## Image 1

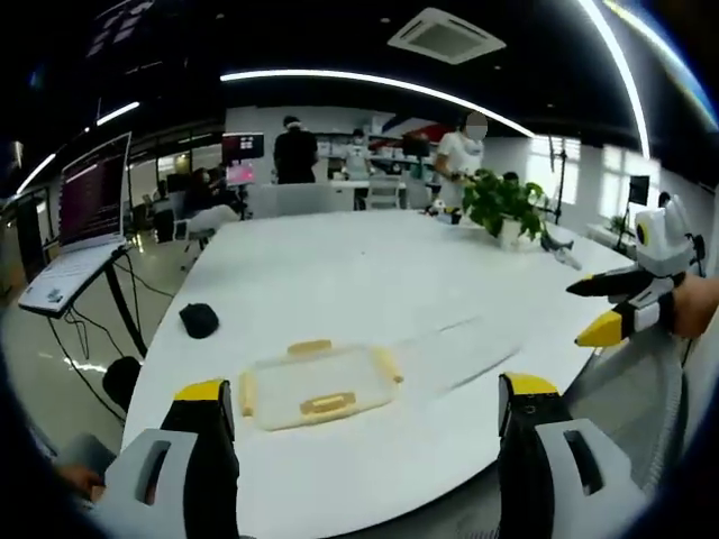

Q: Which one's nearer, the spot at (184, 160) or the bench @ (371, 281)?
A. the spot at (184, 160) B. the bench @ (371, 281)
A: B
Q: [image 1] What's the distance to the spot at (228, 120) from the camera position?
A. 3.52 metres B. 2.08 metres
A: A
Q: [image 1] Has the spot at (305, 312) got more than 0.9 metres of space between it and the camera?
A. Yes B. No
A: B
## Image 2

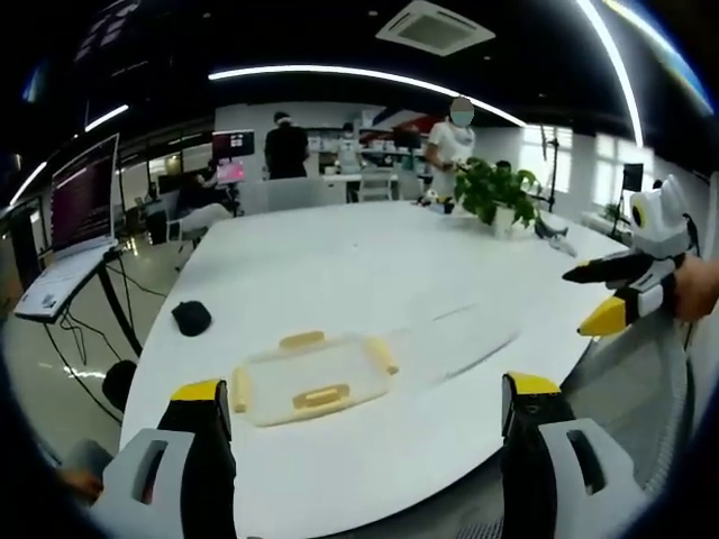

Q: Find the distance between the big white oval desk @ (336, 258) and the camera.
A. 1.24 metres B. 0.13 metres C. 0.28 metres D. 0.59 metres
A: D
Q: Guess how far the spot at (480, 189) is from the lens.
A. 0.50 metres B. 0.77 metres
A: B
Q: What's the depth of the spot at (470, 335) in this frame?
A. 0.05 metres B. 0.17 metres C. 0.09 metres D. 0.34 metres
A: D
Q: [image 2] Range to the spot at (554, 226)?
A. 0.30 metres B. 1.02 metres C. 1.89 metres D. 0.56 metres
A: B
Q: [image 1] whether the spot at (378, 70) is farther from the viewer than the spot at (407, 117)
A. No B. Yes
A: A
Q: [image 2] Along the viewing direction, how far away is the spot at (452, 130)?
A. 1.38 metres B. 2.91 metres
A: A
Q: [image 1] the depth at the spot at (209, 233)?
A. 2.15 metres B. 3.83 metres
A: A
